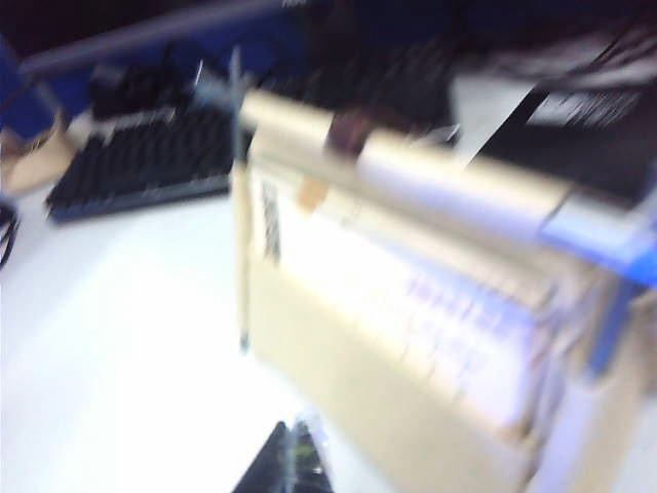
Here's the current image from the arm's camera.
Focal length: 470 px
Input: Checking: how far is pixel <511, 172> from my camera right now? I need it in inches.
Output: Its depth is about 14.3 in.
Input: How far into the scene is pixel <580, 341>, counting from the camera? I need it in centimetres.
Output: About 12.3 cm.
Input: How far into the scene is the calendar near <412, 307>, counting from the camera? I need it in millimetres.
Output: It's about 167 mm away.
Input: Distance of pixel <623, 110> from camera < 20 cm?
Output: nope
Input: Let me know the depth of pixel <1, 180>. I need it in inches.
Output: Looks like 23.8 in.
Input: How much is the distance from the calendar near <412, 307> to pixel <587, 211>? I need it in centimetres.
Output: About 7.1 cm, straight-line.
